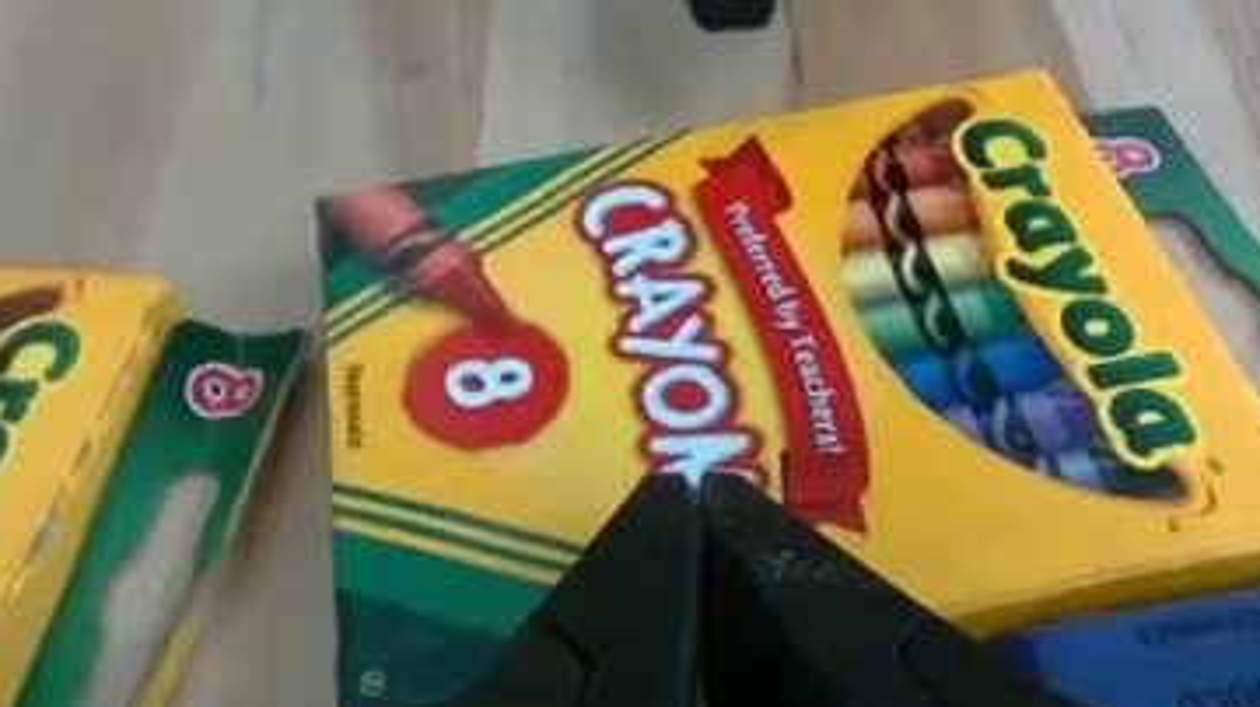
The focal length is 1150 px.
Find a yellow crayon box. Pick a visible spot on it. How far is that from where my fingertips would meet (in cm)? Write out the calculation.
Where the fingertips would meet: at (715, 546), depth ≈ 10.9 cm
Yellow crayon box: at (841, 302), depth ≈ 12.6 cm
Ahead = object depth − fingertip depth = 12.6 − 10.9 = 1.7 cm
Right of the fingertips ≈ 1.6 cm
Down from the fingertips ≈ -2.4 cm
Distance = √(ahead² + right² + down²) = √(1.7² + 1.6² + (-2.4)²) = 3.3 cm
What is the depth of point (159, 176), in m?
0.16
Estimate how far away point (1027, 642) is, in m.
0.11
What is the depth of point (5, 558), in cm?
11.6
